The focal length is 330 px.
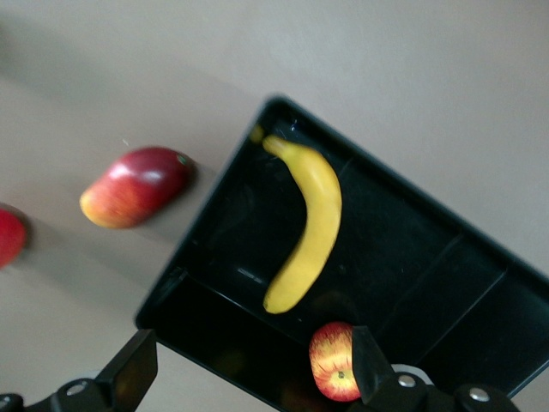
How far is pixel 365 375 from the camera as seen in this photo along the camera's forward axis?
12.6 cm

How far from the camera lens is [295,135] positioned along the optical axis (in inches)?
13.34

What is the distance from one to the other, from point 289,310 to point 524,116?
0.318 metres

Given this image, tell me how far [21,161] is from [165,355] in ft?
0.948

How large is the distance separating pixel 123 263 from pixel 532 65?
18.70 inches

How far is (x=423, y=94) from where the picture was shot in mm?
321

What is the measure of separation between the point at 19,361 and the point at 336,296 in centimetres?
43.9

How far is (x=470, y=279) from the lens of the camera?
36.9 centimetres

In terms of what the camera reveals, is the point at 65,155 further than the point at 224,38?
Yes

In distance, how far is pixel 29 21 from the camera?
32.6 centimetres

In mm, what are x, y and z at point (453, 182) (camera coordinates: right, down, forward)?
(182, -28, 342)

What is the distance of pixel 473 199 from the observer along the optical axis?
0.346 metres

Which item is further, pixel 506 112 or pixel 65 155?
pixel 65 155

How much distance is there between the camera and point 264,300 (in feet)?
1.214

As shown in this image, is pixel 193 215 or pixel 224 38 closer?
pixel 224 38

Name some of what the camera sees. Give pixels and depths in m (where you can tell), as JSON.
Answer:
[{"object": "apple", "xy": [335, 374], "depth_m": 0.343}, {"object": "banana", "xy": [309, 219], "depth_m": 0.324}, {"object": "red fruit", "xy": [9, 236], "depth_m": 0.355}, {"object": "red-yellow mango", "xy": [136, 184], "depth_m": 0.309}, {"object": "box", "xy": [192, 257]}]

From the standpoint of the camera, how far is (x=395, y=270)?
14.66 inches

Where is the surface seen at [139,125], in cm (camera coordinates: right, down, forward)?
(-14.5, -8.8, 34.8)
